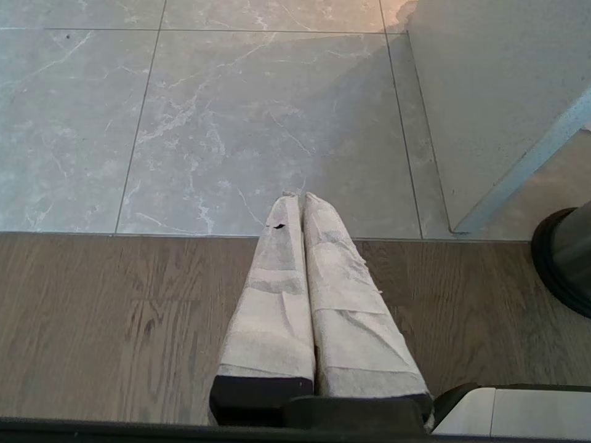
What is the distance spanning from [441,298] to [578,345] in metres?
0.245

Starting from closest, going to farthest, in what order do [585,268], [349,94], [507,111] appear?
[507,111]
[585,268]
[349,94]

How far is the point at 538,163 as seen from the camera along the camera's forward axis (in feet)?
2.027

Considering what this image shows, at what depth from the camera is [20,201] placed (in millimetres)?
782

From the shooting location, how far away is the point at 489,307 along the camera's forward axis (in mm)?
768

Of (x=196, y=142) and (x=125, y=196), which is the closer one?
(x=125, y=196)

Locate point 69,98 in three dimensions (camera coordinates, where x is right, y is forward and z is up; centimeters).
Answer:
(-54.5, 92.1, 29.6)

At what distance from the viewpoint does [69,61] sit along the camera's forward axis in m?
0.981

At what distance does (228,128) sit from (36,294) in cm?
52.5

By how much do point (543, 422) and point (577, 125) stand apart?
14.35 inches

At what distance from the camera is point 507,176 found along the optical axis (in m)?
0.651

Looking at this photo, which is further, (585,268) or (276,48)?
(276,48)

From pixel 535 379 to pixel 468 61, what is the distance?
0.576 m

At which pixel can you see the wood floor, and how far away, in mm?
(52, 320), 679 mm

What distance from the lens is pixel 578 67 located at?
505 millimetres

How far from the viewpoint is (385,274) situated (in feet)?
2.563

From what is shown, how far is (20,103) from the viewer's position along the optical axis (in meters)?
0.904

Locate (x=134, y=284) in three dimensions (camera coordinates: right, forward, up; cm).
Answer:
(-30.3, 72.3, -11.8)
